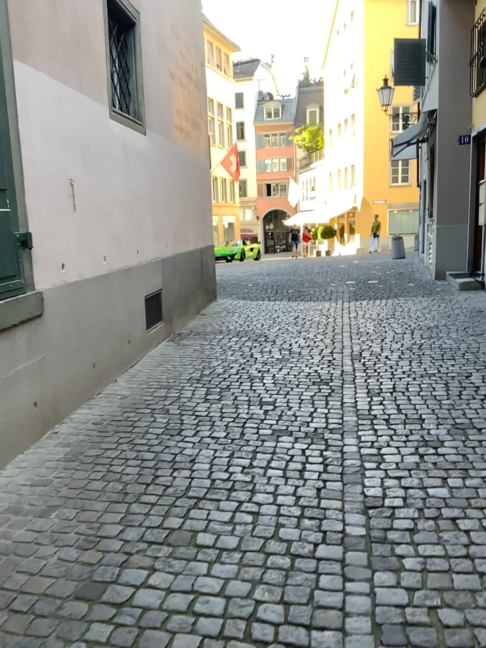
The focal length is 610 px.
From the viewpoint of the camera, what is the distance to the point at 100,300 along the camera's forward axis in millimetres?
4783

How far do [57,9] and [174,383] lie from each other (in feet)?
8.95

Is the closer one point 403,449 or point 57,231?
point 403,449

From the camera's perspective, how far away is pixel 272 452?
3409 mm

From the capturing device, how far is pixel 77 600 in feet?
6.79

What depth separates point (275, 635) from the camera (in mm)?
1900

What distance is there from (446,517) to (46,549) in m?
1.65

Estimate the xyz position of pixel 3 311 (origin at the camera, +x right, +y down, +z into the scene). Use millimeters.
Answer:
(-1253, -62, 3193)

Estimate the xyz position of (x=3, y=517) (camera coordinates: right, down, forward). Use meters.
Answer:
(-1.04, 0.84, 2.65)

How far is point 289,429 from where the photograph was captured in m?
3.77

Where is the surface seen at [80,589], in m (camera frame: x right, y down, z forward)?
(-0.57, 0.93, 2.13)

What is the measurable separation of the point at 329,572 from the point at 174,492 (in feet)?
3.06

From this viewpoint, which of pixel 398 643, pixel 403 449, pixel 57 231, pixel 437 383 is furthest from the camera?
pixel 437 383

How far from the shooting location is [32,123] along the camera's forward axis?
143 inches

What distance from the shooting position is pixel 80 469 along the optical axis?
3.16 meters

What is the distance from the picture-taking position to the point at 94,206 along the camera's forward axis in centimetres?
471

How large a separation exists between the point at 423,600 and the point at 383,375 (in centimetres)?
297

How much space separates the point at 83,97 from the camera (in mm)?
4497

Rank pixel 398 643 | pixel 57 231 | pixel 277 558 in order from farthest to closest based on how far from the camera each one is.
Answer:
pixel 57 231 > pixel 277 558 > pixel 398 643

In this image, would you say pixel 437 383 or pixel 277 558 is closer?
pixel 277 558

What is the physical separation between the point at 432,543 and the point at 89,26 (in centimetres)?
434

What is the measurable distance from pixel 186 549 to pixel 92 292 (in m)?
2.64

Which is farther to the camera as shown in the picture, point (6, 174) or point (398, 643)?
point (6, 174)
